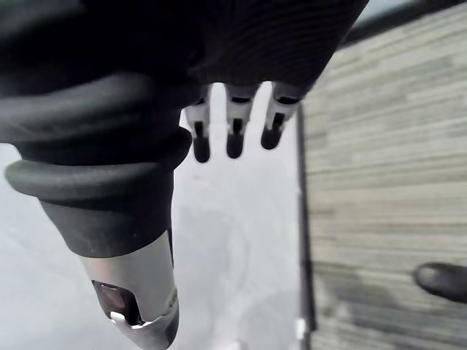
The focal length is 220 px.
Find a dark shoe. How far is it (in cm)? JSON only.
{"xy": [441, 280], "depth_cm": 43.2}
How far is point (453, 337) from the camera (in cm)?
39.9
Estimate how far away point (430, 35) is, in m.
0.542
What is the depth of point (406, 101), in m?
0.545
